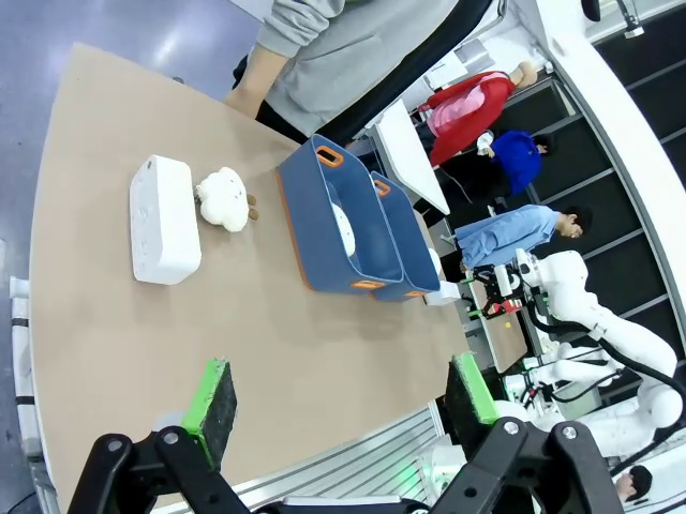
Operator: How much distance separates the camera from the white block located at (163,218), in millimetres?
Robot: about 357 millimetres
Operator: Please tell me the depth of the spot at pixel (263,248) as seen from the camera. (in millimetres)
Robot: about 579 millimetres
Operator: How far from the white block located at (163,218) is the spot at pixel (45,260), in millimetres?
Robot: about 130 millimetres
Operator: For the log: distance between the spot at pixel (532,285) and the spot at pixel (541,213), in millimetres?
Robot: about 1622 millimetres
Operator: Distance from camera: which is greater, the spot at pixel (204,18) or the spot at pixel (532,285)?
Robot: the spot at pixel (204,18)
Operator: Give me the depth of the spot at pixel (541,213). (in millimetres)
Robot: about 2271 millimetres
